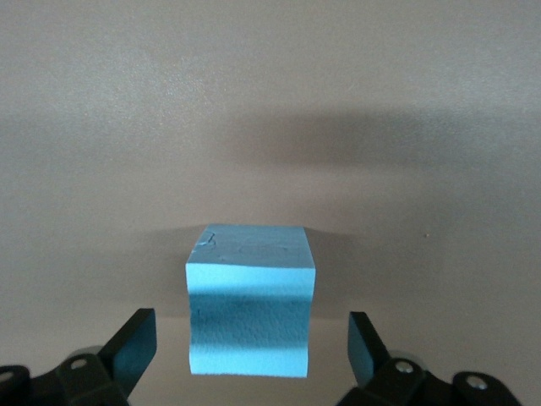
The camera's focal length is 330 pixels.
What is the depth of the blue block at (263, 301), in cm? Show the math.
Actual span: about 5.4 cm
Endpoints: (188, 298), (311, 303)
Span in the image = sqrt((311 - 188)^2 + (303 - 298)^2) = 123 px
Depth = focal length * actual span / span in the image = 330 * 5.4 / 123 = 14.5 cm
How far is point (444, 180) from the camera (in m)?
0.197
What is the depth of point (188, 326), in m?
0.220
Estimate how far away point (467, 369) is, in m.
0.230
